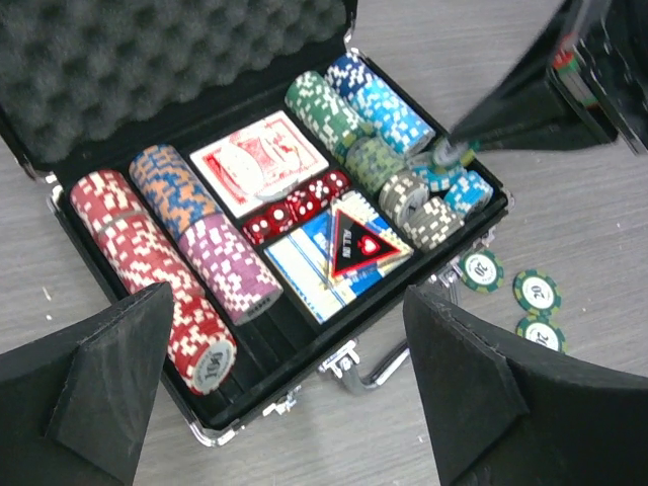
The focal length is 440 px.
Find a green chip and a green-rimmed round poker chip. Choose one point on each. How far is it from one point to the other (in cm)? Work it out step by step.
Green chip: at (537, 296), depth: about 35.2 cm
Green-rimmed round poker chip: at (481, 265), depth: about 35.7 cm
Offset across the image: about 5.0 cm
Depth offset = 35.7 - 35.2 = 0.5 cm
Straight-line distance = sqrt(offset across the image^2 + depth offset^2) = sqrt(5.0^2 + 0.5^2) = 5.0 cm
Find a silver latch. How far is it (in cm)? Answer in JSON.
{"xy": [284, 404], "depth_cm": 25.8}
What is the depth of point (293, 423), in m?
0.287
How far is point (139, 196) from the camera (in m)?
0.313
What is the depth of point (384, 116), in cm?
36.1
